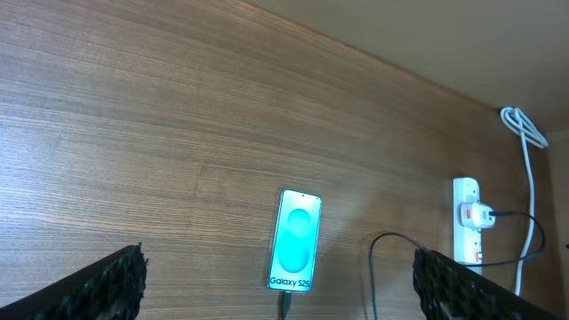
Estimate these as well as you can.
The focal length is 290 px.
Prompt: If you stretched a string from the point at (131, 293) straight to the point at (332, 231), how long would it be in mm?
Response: 414

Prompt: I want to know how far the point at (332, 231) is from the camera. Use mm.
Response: 475

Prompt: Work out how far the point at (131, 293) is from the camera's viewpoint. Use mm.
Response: 88

